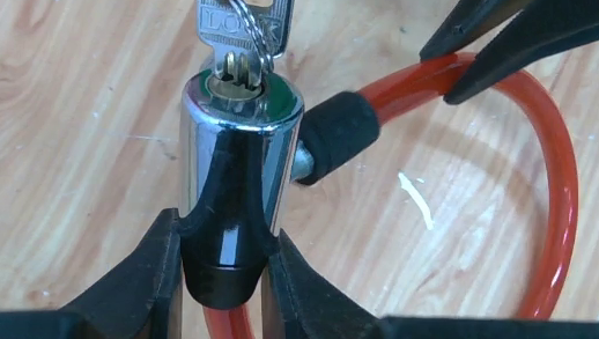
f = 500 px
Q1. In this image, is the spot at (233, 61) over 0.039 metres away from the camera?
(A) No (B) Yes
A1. B

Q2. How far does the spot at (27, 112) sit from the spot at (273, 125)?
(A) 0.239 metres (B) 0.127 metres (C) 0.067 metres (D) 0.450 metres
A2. A

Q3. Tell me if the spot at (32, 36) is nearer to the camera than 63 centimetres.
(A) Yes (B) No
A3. A

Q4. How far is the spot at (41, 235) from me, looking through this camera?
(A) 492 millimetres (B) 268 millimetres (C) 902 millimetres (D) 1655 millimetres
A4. B

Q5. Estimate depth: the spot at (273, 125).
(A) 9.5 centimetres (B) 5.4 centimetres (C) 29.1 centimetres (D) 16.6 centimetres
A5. A

